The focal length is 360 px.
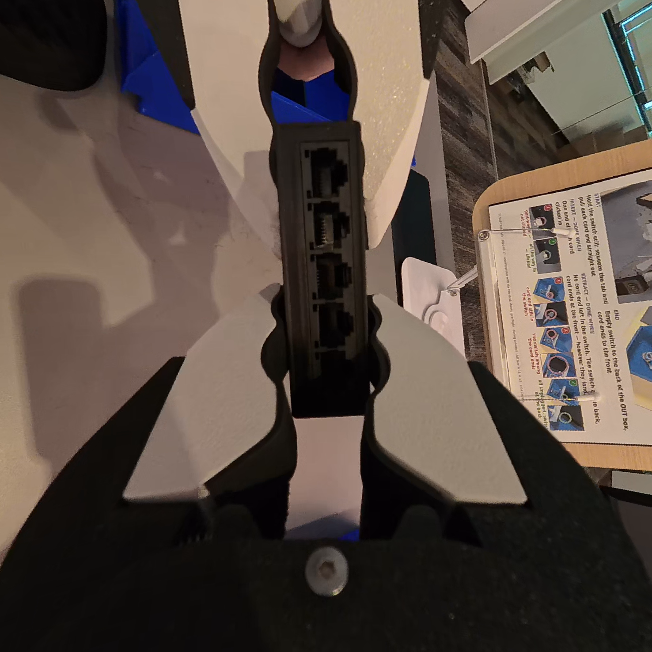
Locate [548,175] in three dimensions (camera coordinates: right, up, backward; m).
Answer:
(0.264, 0.179, -0.419)

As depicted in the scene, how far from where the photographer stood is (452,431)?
7.4 cm

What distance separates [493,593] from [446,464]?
0.073 ft

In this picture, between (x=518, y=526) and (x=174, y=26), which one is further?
(x=174, y=26)

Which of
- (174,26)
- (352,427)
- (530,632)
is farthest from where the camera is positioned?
(352,427)

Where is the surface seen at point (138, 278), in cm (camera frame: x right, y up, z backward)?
(-15.8, 4.0, -30.0)

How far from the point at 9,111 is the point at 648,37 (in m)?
5.046

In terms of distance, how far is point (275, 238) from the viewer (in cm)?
12.7

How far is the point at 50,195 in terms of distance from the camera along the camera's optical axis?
0.880 feet

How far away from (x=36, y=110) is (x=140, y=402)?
317 mm

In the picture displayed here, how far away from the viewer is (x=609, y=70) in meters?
3.470

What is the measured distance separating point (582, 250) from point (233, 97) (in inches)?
16.69

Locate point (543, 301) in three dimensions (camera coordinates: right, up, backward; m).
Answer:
(0.250, 0.028, -0.406)

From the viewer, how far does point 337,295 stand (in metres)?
0.106

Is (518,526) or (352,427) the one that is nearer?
(518,526)

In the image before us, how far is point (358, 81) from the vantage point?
111 millimetres

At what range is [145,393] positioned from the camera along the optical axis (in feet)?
0.268

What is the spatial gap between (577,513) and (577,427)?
40.2cm

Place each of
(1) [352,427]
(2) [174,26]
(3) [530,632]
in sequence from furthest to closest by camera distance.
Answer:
1. (1) [352,427]
2. (2) [174,26]
3. (3) [530,632]

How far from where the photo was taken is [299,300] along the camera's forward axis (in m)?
0.103

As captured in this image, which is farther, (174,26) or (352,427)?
(352,427)

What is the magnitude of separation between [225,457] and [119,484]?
0.059ft

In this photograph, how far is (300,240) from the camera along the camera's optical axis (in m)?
0.101
